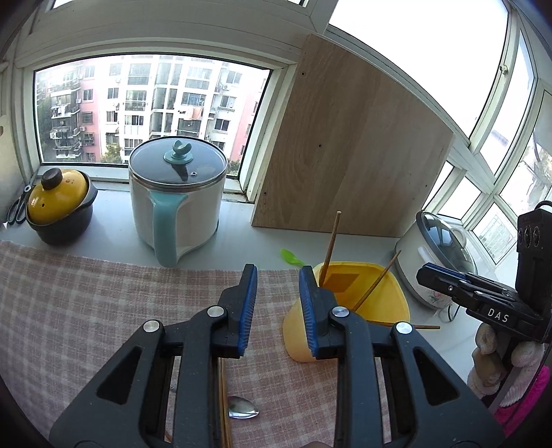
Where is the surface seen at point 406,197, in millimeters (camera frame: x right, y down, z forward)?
(384, -60, 546)

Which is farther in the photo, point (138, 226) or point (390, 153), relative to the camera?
point (390, 153)

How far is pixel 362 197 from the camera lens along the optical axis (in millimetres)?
499

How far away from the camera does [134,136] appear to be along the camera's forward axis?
15.34 inches

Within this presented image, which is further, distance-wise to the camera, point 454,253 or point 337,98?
point 454,253

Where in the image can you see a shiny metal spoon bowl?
(243, 408)

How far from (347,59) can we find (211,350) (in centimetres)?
44.1

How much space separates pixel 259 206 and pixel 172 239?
8.61 inches

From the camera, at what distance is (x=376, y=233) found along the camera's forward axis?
598 mm

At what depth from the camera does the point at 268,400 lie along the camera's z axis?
212mm

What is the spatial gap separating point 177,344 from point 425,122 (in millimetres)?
623

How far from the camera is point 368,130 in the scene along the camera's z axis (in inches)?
15.55

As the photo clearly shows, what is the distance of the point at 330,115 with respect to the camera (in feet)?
1.183

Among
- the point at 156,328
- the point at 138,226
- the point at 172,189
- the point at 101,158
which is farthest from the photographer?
the point at 101,158

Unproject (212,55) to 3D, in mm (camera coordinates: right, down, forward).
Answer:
(-123, -308, 302)

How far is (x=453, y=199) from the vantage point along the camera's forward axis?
936mm

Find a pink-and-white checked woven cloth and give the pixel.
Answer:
(86, 303)

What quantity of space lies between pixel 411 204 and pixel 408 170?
13.8 centimetres

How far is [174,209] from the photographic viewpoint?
24.6 centimetres
